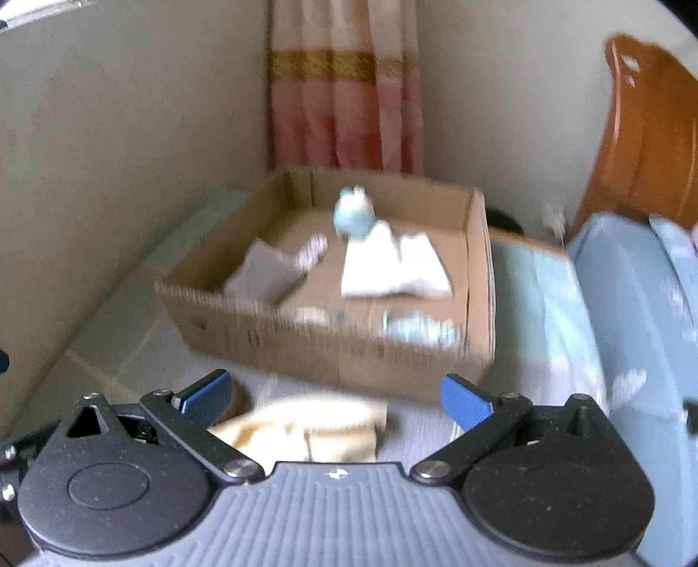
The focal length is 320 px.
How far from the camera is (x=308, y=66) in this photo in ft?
1.80

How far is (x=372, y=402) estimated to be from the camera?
246 mm

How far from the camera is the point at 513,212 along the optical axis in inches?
40.89

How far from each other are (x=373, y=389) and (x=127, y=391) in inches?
8.84

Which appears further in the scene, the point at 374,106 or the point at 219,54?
the point at 374,106

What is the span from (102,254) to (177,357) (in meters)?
0.19

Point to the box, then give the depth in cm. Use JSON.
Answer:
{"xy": [331, 344], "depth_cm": 21.1}

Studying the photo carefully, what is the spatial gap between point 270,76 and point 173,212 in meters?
0.41

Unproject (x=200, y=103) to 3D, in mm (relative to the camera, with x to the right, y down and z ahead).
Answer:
(-227, -322, 429)

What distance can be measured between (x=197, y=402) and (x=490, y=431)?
0.292 ft

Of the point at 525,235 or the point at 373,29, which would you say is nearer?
the point at 373,29

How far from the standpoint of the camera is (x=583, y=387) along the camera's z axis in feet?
0.77

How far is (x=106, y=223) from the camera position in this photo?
0.33 m

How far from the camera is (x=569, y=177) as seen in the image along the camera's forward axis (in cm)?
86.2

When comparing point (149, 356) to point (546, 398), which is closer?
point (546, 398)

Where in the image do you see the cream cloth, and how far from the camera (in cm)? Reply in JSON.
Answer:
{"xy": [305, 425], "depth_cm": 21.2}

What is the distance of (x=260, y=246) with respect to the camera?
328mm

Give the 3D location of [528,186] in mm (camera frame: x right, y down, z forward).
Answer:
(670, -395, 952)

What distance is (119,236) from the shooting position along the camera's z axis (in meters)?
0.35
